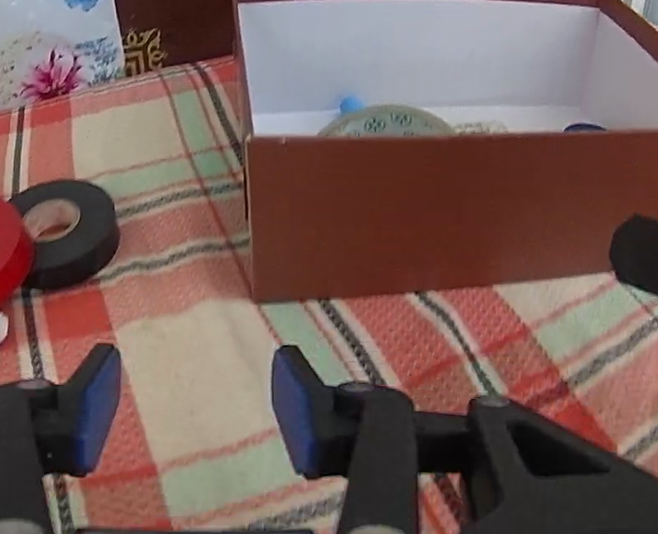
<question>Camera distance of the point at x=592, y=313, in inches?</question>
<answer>12.6 in</answer>
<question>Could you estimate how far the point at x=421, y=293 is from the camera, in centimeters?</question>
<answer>32.6 cm</answer>
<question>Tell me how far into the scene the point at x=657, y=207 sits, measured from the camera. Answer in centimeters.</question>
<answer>30.7 cm</answer>
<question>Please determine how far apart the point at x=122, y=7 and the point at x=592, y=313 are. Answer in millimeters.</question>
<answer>405 mm</answer>
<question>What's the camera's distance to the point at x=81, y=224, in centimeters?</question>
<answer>32.1 cm</answer>
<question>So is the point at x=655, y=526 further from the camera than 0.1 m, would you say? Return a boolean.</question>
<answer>False</answer>
